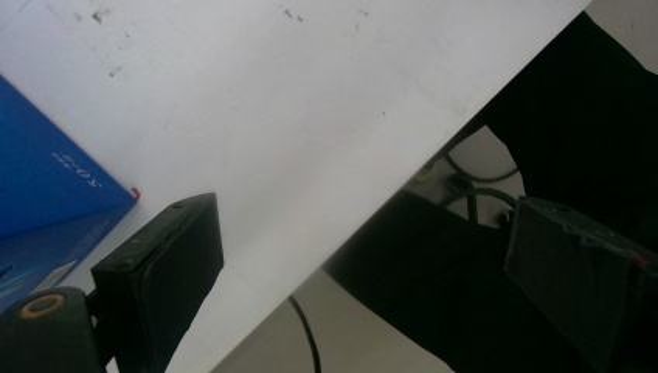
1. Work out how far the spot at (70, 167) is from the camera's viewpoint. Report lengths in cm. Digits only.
22.8
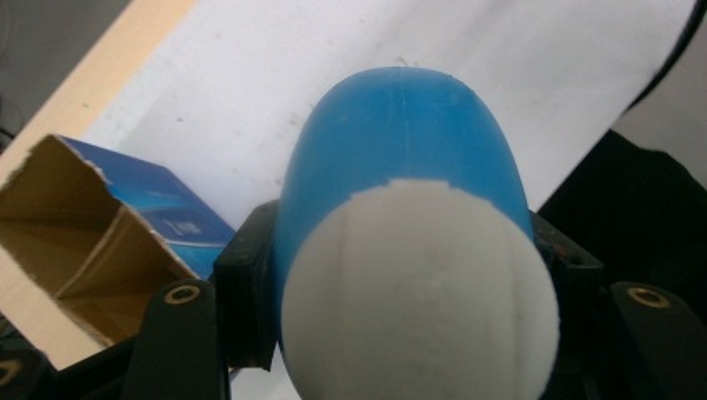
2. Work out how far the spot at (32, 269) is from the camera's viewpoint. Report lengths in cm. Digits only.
30.6
